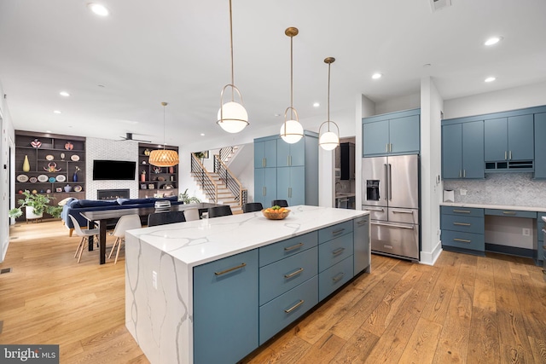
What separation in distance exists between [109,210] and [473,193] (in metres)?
6.79

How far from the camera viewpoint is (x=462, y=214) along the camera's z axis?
13.2 ft

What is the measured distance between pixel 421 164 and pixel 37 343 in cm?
475

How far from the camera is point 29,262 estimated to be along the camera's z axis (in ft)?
12.2

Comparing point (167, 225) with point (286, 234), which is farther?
point (167, 225)

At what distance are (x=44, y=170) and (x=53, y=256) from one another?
5.70 metres

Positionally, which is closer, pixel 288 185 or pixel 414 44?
pixel 414 44

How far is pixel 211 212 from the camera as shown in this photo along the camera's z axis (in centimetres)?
313

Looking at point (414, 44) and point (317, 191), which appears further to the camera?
point (317, 191)

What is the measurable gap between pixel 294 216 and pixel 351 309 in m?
1.11

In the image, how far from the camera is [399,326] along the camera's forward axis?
2090 mm

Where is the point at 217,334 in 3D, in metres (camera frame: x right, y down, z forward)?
(-0.33, 0.90, 1.42)

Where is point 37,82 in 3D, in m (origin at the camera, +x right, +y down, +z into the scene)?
(-3.55, -1.51, 3.66)

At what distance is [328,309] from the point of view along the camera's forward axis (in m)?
2.37

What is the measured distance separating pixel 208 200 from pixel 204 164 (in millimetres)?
2599

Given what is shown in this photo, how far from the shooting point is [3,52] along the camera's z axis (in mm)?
2793

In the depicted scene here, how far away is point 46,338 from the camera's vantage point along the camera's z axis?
1936 millimetres

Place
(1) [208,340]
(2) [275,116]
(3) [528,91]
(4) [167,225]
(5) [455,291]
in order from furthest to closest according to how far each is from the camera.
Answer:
(2) [275,116] > (3) [528,91] > (5) [455,291] > (4) [167,225] > (1) [208,340]

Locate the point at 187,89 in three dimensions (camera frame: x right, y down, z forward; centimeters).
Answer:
(-143, -155, 403)

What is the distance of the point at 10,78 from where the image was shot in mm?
3496

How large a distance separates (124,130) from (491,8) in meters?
8.16

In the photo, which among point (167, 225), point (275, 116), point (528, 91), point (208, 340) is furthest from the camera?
point (275, 116)

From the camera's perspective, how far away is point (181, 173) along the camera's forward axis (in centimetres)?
1070
